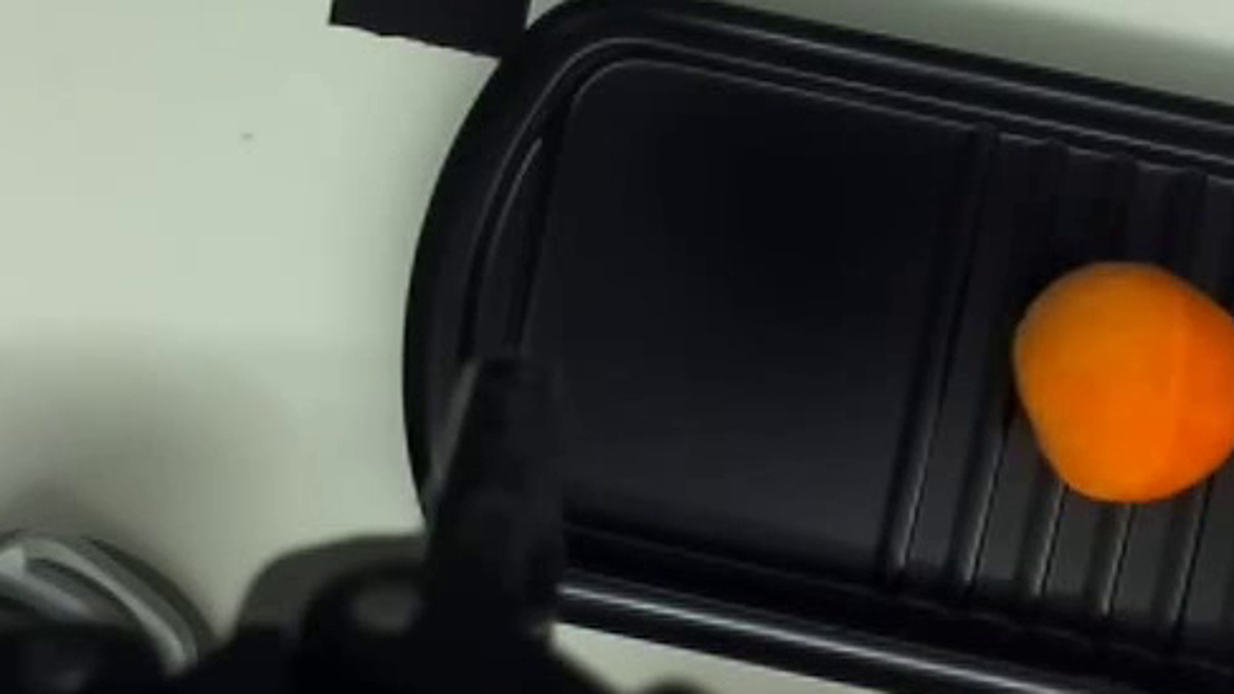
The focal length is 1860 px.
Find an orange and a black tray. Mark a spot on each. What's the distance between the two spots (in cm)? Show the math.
Orange: at (1138, 378), depth: about 43.5 cm
Black tray: at (736, 328), depth: about 48.0 cm
Gap across the image: about 9.4 cm
Depth gap = 48.0 - 43.5 = 4.5 cm
Distance = sqrt(gap across the image^2 + depth gap^2) = sqrt(9.4^2 + 4.5^2) = 10.4 cm
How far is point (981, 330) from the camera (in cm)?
47.6
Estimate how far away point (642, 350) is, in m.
0.482
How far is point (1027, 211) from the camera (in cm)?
47.5
